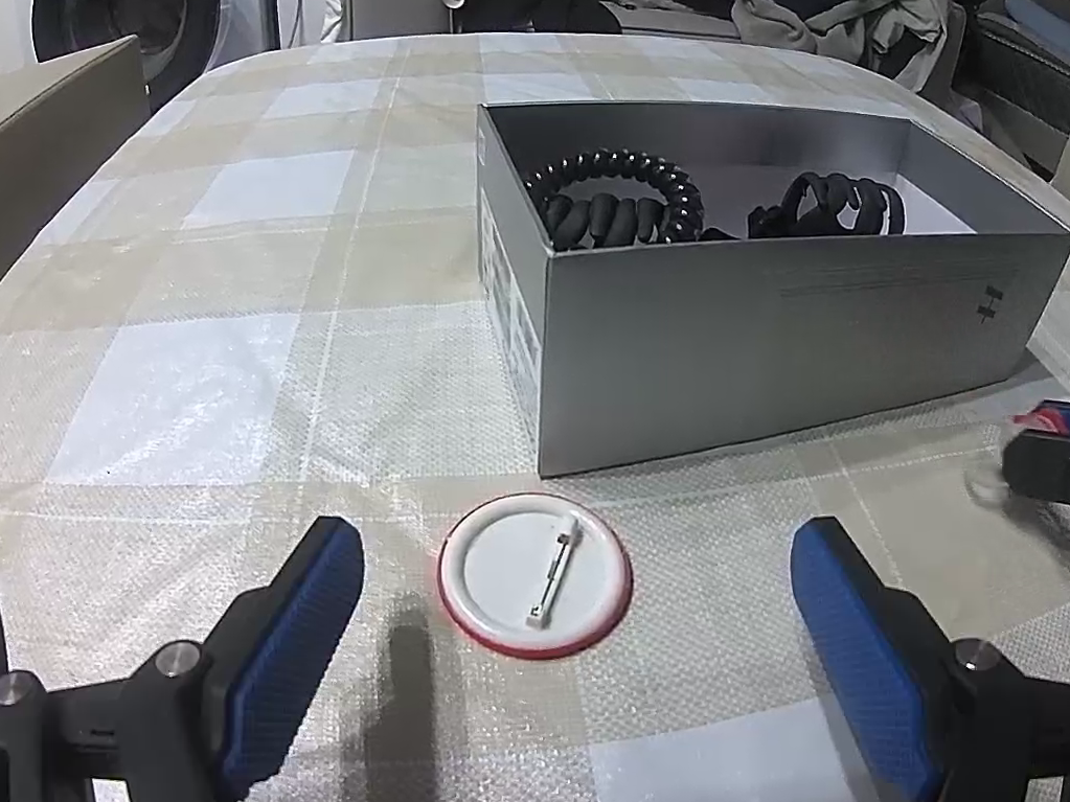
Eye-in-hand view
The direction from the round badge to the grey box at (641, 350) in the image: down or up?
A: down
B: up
B: up
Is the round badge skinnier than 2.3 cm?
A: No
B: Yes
A: No
